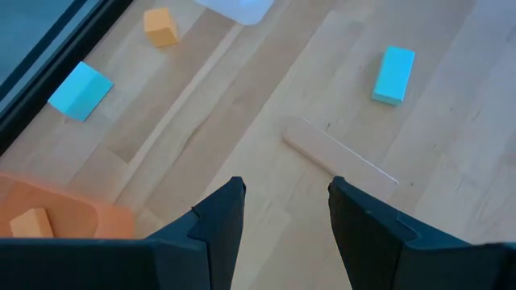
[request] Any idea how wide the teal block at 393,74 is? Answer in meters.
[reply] 0.03 meters.
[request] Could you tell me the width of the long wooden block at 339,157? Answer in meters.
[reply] 0.03 meters.
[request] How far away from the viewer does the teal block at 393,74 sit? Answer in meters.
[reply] 0.28 meters.
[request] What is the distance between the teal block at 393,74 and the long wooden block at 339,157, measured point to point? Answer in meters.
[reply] 0.11 meters.
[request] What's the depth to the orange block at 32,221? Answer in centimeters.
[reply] 27 centimeters.
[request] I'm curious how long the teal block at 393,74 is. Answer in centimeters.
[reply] 6 centimeters.
